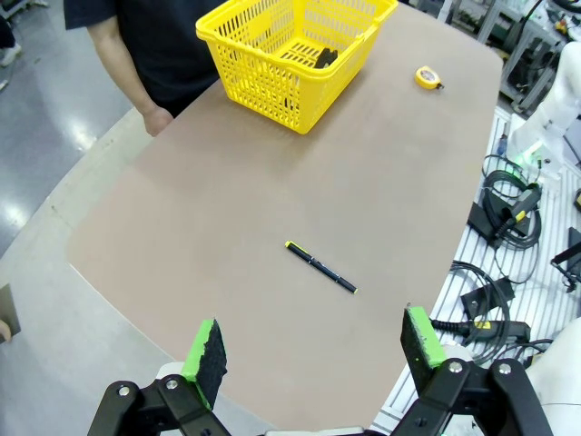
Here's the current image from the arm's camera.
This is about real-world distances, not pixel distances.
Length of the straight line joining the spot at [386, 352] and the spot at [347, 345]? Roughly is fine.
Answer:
0.06 m
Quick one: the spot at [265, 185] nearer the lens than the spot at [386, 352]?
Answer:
no
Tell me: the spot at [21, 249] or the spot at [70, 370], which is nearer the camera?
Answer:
the spot at [70, 370]
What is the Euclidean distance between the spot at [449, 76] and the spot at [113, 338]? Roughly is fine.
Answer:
1.57 m
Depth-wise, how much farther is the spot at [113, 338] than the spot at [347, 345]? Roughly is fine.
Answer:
0.77 m
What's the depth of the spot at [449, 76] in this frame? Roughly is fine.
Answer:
0.74 m
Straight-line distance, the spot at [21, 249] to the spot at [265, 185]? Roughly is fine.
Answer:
1.64 m
